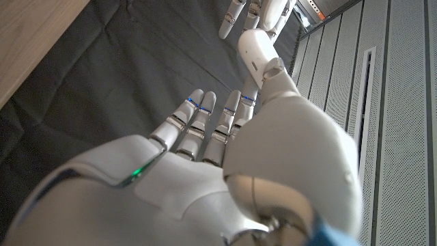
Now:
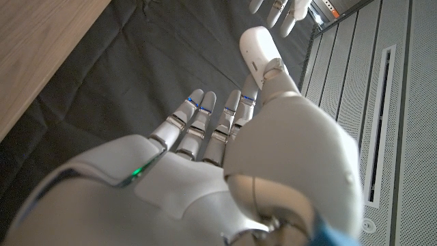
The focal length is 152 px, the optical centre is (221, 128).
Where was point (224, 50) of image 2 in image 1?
[211, 50]
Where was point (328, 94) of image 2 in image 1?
[315, 95]
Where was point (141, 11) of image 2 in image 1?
[124, 10]
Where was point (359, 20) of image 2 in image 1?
[343, 23]
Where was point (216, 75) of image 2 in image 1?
[204, 75]
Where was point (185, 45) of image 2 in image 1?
[171, 45]
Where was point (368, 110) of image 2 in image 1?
[351, 108]
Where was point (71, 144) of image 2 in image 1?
[50, 148]
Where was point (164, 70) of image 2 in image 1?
[150, 70]
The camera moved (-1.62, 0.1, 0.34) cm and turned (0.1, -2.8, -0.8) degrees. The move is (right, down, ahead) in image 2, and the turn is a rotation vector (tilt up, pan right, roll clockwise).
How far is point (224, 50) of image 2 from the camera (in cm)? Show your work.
Same point in image 1: (211, 50)
Lens distortion: small, but non-square pixels can throw off triangulation
Depth ≈ 61.5 cm
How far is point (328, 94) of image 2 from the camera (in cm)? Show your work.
Same point in image 1: (315, 95)
Lens distortion: small
With the camera's turn undone = (315, 95) rotated by (-0.1, 2.8, 0.8) degrees = (326, 96)
Shift in x = 326 - 328 = -2 px, too small to triangulate
Depth ≈ 154.8 cm
